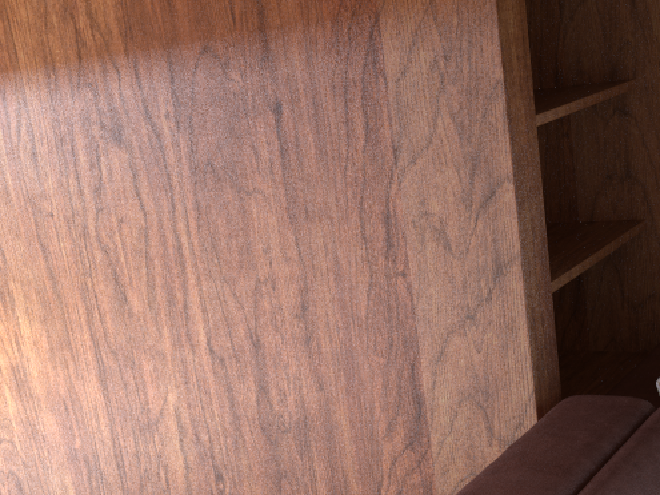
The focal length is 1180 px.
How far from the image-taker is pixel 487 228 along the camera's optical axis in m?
2.63

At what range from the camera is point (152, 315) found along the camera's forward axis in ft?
10.5

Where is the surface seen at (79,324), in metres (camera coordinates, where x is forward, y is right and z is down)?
(3.36, -0.72, 0.22)

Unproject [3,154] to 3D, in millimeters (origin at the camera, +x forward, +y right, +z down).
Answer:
(3357, -936, -269)

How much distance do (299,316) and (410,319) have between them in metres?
0.31

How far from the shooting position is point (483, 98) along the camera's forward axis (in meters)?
2.57

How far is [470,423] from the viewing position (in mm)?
2760

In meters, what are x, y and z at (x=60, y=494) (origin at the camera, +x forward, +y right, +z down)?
(3.57, -0.83, 0.76)

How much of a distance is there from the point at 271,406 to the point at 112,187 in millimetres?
729

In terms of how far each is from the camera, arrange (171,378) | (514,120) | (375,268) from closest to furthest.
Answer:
(514,120) < (375,268) < (171,378)

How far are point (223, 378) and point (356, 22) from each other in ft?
3.31

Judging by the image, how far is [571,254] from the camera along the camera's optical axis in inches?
118

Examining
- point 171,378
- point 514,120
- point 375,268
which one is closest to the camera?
point 514,120

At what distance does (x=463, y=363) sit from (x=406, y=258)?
28 cm

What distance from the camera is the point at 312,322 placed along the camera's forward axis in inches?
115

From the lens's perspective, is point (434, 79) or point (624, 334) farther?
point (624, 334)

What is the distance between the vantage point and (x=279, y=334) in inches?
118

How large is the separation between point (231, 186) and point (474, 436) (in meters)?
0.86

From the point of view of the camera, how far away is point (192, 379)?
10.4 feet

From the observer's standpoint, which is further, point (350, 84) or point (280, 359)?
point (280, 359)

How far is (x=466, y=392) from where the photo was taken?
2.75 m

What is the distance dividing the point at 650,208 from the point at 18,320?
6.03 feet
